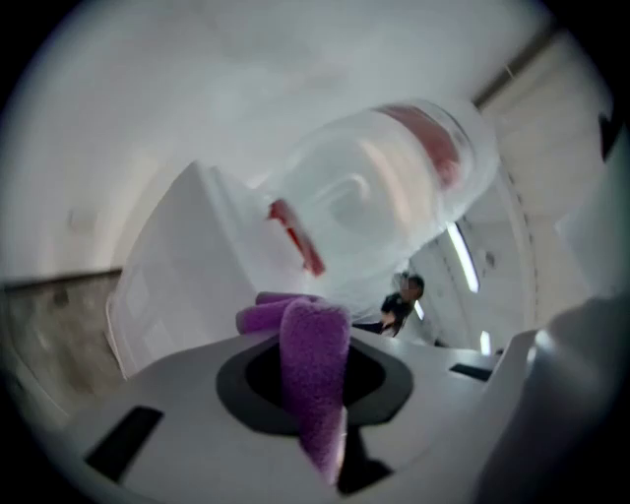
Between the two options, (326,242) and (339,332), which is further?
(326,242)

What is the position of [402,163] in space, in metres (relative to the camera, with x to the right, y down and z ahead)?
(0.097, -0.099, 0.138)

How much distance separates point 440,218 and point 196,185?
32.7 centimetres

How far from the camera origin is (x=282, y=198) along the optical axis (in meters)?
0.17

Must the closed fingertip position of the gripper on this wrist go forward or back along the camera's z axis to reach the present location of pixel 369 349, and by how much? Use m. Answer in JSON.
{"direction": "back", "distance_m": 0.044}

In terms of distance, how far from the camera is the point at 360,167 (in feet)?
0.48

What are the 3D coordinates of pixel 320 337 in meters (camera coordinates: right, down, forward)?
(0.002, 0.040, 0.064)

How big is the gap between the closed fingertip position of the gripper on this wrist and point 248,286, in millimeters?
78

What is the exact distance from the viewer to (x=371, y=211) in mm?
159

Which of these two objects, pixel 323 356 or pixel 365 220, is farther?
pixel 365 220

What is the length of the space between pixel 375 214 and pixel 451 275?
151.64 inches

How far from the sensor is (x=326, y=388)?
6.4 centimetres

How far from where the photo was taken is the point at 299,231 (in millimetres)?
168

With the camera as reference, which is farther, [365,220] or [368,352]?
[365,220]

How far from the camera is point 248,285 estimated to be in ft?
0.43

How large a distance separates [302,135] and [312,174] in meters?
0.49

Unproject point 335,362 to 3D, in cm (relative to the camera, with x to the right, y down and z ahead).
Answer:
(1.0, 5.4, 6.2)

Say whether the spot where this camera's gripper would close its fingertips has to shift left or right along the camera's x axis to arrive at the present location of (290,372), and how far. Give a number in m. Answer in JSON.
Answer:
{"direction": "left", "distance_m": 0.021}

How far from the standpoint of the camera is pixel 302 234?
16.9 cm

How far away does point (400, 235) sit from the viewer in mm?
172

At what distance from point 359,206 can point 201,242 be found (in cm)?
18.0

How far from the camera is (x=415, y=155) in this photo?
0.436 feet

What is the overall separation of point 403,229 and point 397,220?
0.70 inches

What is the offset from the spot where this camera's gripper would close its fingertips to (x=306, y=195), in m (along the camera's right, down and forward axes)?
(-0.018, -0.118, 0.052)

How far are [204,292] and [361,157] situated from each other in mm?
231
